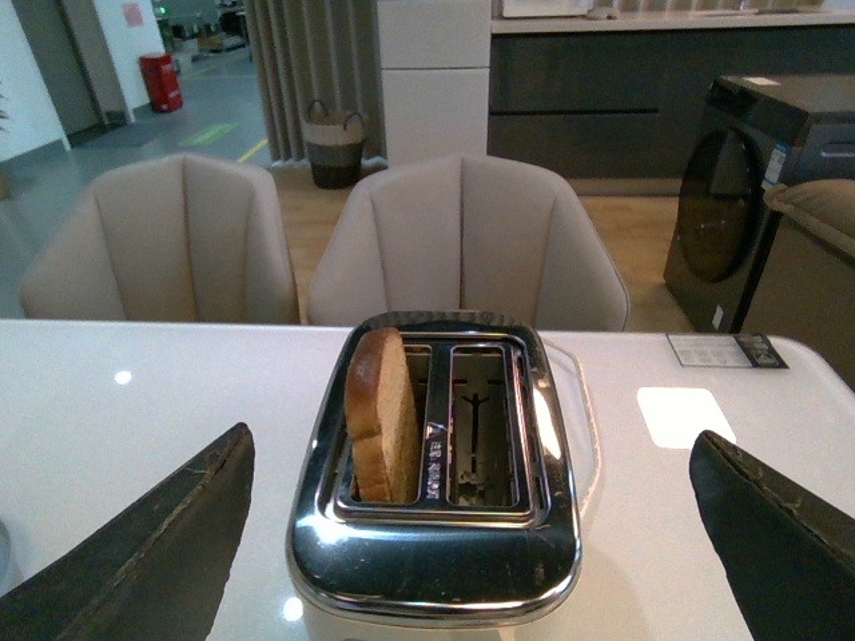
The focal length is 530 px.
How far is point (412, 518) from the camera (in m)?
0.27
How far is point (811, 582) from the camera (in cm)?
7.3
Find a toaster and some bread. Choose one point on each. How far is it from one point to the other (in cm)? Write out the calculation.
Toaster: at (434, 536), depth ≈ 26.5 cm
Bread: at (381, 415), depth ≈ 29.6 cm
Gap in the image plane ≈ 6.2 cm
Depth gap = 29.6 - 26.5 = 3.1 cm
Total distance = sqrt(gap in the image plane^2 + depth gap^2) = sqrt(6.2^2 + 3.1^2) = 6.9 cm
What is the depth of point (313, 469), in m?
0.30
